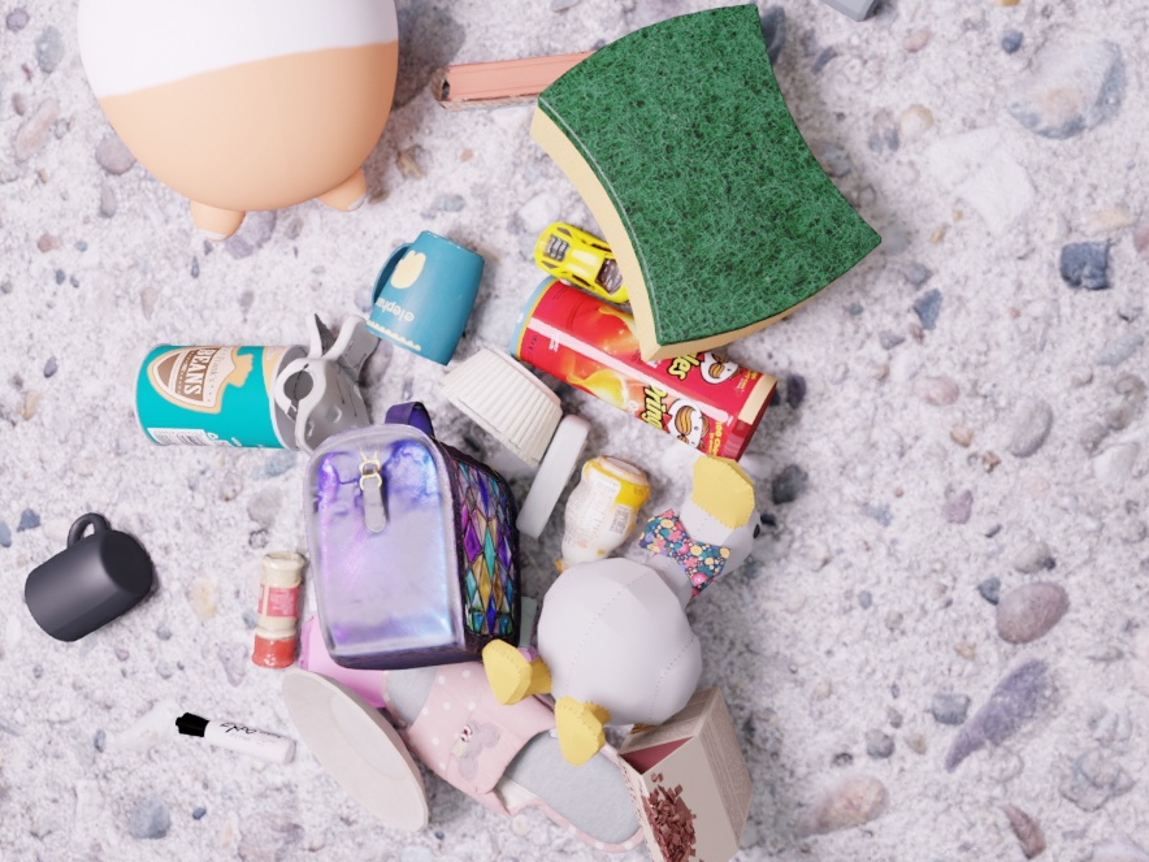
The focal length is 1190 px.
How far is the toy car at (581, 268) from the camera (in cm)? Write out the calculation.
Edges: (534, 251), (627, 294)
Physical span across the line of sight ≈ 9.1 cm
Apparent span = √((627 − 534)² + (294 − 251)²) = 102 px
Distance = focal length × physical span ÷ apparent span = 1190 × 9.1 ÷ 102 = 106.2 cm
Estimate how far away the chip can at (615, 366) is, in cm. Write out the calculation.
Edges: (519, 318), (758, 425)
Physical span across the line of sight ≈ 22.3 cm
Apparent span = √((758 − 519)² + (425 − 318)²) = 262 px
Distance = focal length × physical span ÷ apparent span = 1190 × 22.3 ÷ 262 = 101.3 cm
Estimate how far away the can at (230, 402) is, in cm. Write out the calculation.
Edges: (139, 421), (291, 425)
Physical span across the line of sight ≈ 14.3 cm
Apparent span = √((291 − 139)² + (425 − 421)²) = 152 px
Distance = focal length × physical span ÷ apparent span = 1190 × 14.3 ÷ 152 = 112.0 cm
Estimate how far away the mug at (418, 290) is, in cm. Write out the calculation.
Edges: (448, 238), (399, 347)
Physical span across the line of sight ≈ 10.8 cm
Apparent span = √((448 − 399)² + (347 − 238)²) = 120 px
Distance = focal length × physical span ÷ apparent span = 1190 × 10.8 ÷ 120 = 107.1 cm
